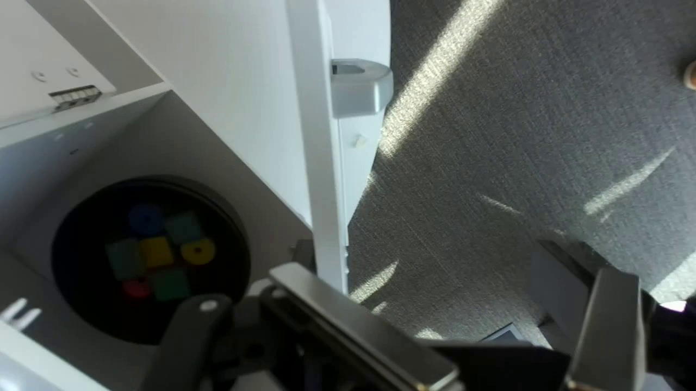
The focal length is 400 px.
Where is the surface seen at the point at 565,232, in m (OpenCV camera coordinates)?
(0.748, 0.121, 1.387)

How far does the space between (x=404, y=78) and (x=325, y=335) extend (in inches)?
45.68

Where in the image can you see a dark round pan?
(217, 217)

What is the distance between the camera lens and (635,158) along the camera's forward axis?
1.290m

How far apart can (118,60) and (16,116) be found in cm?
16.1

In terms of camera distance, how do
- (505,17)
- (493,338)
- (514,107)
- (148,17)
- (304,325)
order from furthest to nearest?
(493,338)
(514,107)
(505,17)
(148,17)
(304,325)

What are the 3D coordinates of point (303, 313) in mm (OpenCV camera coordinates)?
(-12, 29, 99)

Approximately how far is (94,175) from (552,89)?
1209 mm

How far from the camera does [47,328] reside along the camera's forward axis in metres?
0.384

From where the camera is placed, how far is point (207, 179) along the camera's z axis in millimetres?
405

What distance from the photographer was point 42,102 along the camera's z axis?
212 mm

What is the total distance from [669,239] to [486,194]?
0.710 m

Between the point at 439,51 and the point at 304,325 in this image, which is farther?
the point at 439,51

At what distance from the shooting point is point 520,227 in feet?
4.500

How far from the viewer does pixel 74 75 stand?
0.251 m

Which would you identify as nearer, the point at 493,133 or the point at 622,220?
the point at 493,133

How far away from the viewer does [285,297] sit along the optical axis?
0.107 m

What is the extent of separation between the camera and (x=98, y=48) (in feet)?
1.034
